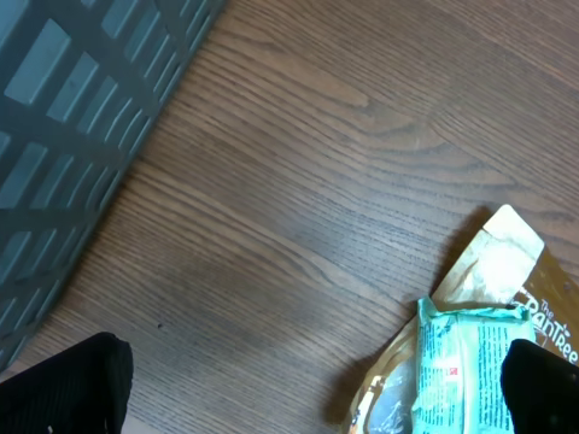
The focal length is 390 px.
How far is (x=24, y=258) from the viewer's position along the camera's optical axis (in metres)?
0.20

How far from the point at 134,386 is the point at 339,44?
0.948ft

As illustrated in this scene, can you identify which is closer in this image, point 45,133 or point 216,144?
point 45,133

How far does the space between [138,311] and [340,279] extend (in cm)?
14.5

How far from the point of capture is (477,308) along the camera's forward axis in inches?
10.09

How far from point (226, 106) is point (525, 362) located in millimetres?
252

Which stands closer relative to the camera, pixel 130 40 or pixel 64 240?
pixel 130 40

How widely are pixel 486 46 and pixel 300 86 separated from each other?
0.15 meters

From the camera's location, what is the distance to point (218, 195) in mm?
285

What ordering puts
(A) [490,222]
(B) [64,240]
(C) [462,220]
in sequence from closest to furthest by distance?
(B) [64,240] < (A) [490,222] < (C) [462,220]

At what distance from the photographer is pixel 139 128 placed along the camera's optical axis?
248 mm

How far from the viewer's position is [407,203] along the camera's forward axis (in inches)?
11.37

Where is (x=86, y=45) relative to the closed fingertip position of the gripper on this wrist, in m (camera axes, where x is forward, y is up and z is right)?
(0.056, 0.099, -0.081)

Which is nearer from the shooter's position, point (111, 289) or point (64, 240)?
point (64, 240)

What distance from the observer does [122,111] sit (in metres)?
0.21

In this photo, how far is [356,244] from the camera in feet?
0.94

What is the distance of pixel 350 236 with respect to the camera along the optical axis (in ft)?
0.94

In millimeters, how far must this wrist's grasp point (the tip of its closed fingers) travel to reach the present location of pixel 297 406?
215

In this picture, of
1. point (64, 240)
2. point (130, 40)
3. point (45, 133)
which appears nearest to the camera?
point (45, 133)

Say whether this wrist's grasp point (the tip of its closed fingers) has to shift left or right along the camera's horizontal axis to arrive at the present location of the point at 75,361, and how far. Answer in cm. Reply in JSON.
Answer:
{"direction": "left", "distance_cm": 4.8}

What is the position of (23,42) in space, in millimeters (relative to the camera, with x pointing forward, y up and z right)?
(122, 52, -80)

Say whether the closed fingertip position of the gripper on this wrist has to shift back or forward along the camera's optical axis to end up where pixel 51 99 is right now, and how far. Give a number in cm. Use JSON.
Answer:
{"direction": "forward", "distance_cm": 5.3}

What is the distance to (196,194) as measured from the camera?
28.5cm

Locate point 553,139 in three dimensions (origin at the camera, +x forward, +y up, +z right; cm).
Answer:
(29.4, 6.1, 20.7)

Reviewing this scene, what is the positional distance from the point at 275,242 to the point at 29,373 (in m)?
0.22

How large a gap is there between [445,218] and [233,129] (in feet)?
0.56

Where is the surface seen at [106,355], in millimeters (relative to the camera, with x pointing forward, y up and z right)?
(90, -31, -41)
